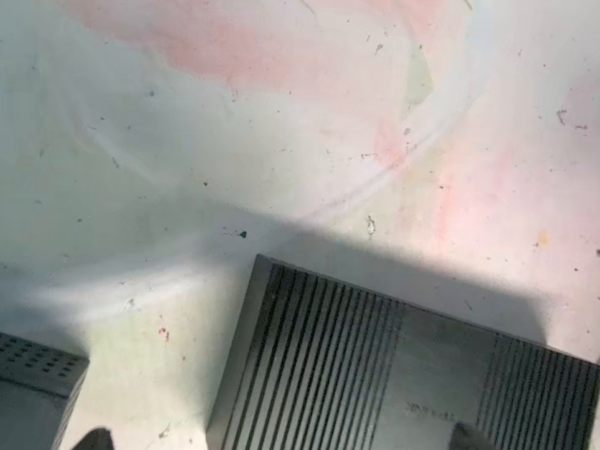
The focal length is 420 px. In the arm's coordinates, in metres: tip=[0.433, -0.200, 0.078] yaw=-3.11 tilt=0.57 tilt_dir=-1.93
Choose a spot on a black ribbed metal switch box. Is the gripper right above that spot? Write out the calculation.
Black ribbed metal switch box: at (353, 374)
Where the gripper would land: (241, 379)
Error right in the picture: about 0.038 m
Error up in the picture: about -0.001 m
Picture right, in the arm's axes = (cos(yaw), sin(yaw)) = (cos(-3.11), sin(-3.11)) = (-1.000, -0.032)
Picture up, in the arm's axes = (-sin(yaw), cos(yaw)) = (0.032, -1.000)
Move = error right * picture right + error up * picture up = 0.038 * (-1.000, -0.032) + (-0.001) * (0.032, -1.000) = (-0.038, 0.000) m
New position = tip + move = (0.433, -0.200) + (-0.038, 0.000) = (0.395, -0.200) m
Distance to move = sqrt((-0.038)^2 + 0.000^2) = 0.038 m
Lined up (within 0.02 m)? 0.038 >= 0.02, so no
